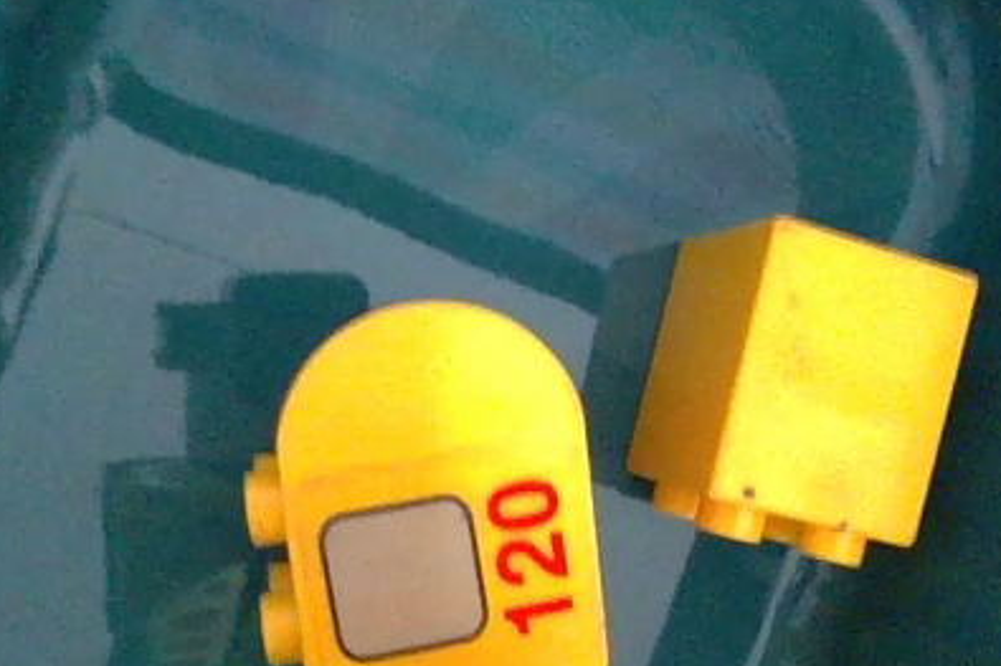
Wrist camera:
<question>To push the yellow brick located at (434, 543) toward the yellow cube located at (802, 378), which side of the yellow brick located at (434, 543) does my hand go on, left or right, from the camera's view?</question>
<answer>Left.</answer>
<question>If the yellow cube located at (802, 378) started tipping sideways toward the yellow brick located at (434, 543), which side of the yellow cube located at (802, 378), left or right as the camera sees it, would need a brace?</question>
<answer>Left.</answer>
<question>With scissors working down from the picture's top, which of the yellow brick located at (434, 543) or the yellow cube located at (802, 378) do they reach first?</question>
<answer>The yellow cube.</answer>
